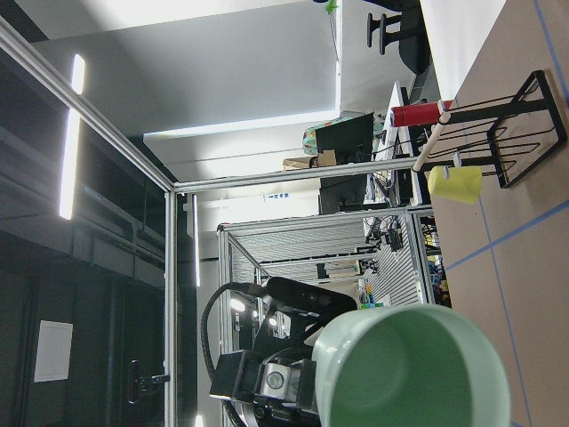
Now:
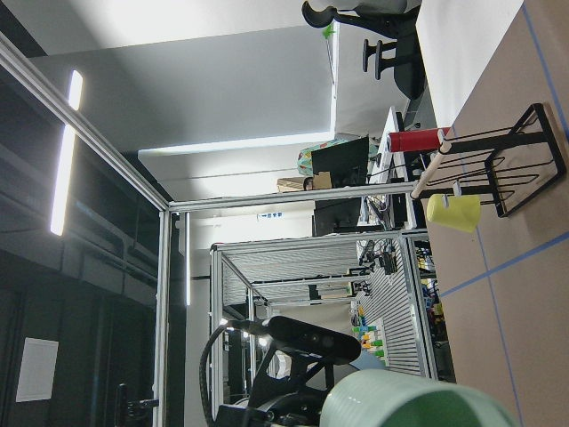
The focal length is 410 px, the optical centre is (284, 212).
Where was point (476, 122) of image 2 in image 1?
[479, 93]
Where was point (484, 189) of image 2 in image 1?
[487, 160]
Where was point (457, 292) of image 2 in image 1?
[461, 265]
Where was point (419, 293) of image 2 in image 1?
[425, 269]
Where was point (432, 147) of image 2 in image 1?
[435, 120]
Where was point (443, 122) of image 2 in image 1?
[446, 94]
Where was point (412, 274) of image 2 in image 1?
[418, 250]
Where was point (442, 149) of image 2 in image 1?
[441, 119]
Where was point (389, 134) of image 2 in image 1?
[393, 109]
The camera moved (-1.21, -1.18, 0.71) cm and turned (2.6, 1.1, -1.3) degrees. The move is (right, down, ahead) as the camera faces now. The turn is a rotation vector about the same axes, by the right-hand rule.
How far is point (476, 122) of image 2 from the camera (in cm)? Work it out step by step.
In image 1: (479, 93)
Lens distortion: small
Without the rotation = (479, 93) rotated by (-2.6, -1.1, 1.3) degrees = (470, 118)
Disparity in x = 470 − 476 = -6 px, too small to triangulate
Depth by eye ≈ 94.7 cm
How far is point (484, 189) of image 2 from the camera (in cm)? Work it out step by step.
In image 1: (487, 160)
Lens distortion: small
Without the rotation = (487, 160) rotated by (-2.6, -1.1, 1.3) degrees = (477, 184)
Disparity in x = 477 − 484 = -7 px, too small to triangulate
Depth by eye ≈ 86.8 cm
